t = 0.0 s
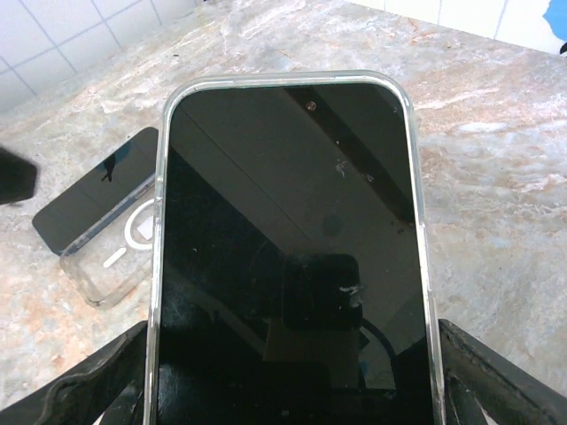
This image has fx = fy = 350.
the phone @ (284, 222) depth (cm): 10
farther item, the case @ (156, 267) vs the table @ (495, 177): table
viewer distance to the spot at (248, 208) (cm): 10
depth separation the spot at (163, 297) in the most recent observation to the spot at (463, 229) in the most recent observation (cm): 14
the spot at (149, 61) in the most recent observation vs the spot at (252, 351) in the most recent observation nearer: spot at (252, 351) in the most recent observation
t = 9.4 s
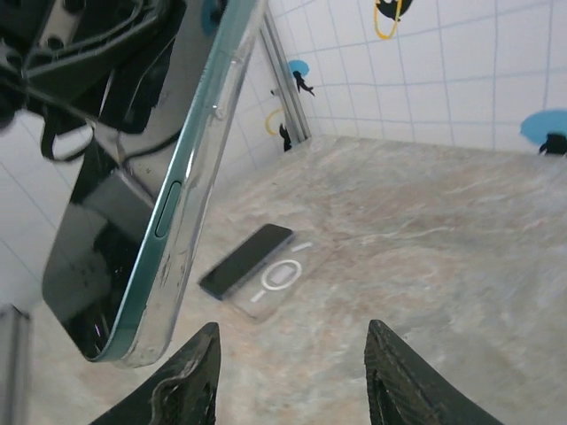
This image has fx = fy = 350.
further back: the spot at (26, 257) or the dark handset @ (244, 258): spot at (26, 257)
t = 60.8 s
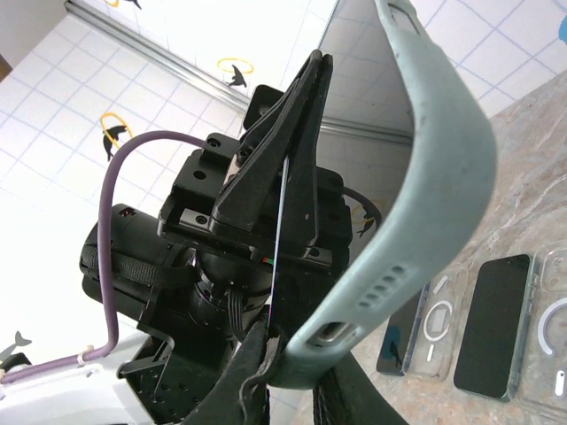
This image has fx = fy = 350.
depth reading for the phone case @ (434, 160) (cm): 4
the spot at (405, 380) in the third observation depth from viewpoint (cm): 44
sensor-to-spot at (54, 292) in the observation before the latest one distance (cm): 13
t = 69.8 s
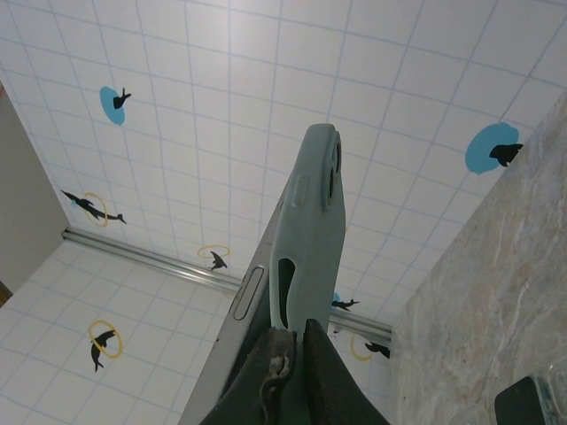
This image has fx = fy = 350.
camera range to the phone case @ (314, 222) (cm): 11
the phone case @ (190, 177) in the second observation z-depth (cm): 10
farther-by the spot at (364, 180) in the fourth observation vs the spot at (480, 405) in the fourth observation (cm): 21
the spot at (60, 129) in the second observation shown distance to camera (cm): 23
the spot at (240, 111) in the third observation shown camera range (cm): 91
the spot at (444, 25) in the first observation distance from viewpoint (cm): 39
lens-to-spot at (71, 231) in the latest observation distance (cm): 98
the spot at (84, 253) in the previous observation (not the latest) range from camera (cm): 22
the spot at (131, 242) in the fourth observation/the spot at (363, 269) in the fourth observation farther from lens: spot at (131, 242) in the fourth observation
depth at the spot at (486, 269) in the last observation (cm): 48
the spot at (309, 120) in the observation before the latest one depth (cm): 14
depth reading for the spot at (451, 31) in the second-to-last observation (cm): 52
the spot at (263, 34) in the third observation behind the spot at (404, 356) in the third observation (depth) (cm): 23
